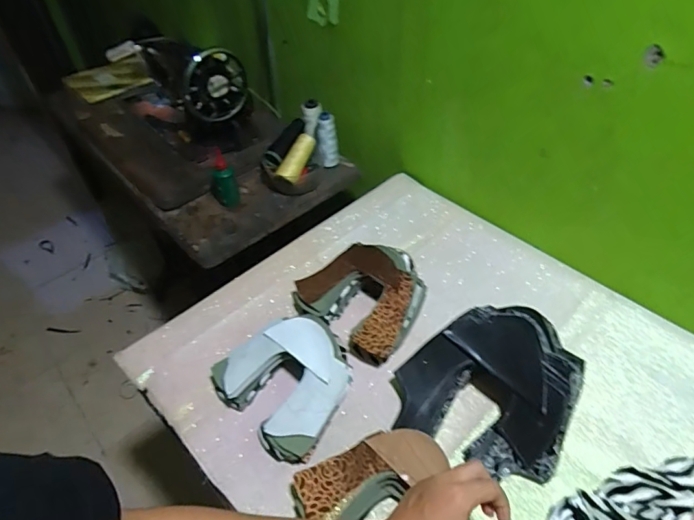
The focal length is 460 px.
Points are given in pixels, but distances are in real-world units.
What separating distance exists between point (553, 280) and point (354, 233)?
334 millimetres

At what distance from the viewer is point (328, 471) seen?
518mm

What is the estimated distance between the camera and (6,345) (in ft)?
5.008

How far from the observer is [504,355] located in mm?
556

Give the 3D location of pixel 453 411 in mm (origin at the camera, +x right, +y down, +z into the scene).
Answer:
(137, 196, 600)

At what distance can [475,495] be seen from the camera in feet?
1.309

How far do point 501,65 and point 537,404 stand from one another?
1.455ft

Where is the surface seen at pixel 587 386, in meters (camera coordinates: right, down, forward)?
(0.309, 0.162, 0.596)

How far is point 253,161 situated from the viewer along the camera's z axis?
3.097 feet

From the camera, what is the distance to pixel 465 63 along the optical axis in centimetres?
66.8

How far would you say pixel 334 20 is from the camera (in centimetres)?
85.6

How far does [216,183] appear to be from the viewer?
88.6cm

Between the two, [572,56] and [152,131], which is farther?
[152,131]

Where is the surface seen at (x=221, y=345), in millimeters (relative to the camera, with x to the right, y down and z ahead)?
(-183, 126, 677)

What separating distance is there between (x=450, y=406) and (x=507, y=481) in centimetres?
10.6

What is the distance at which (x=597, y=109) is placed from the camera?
1.936 ft

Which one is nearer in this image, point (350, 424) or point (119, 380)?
point (350, 424)

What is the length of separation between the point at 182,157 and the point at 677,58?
2.801ft

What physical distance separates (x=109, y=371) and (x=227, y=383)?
3.507ft

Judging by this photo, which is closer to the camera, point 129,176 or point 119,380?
point 129,176

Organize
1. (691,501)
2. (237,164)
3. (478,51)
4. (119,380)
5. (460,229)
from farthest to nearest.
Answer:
(119,380)
(237,164)
(460,229)
(478,51)
(691,501)

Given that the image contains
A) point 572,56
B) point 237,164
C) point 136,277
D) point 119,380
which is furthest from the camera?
point 136,277

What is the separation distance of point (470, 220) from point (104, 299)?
1410 millimetres
